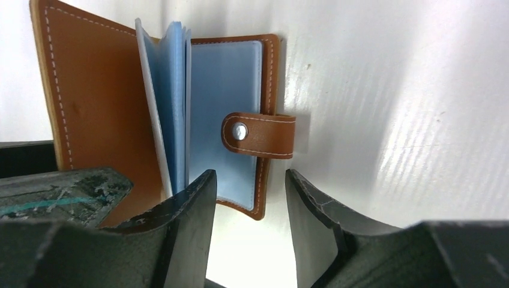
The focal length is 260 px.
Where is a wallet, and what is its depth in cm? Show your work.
Pixel: (161, 103)
Edges: (49, 113), (276, 105)
Apparent size = √((276 − 49)² + (113 − 105)²) = 227 px
True size ≈ 9.8 cm
Depth = focal length × true size / apparent size = 260 × 9.8 / 227 = 11.2 cm
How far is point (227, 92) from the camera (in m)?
0.142
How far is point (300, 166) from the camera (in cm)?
14.8
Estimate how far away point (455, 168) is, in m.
0.120
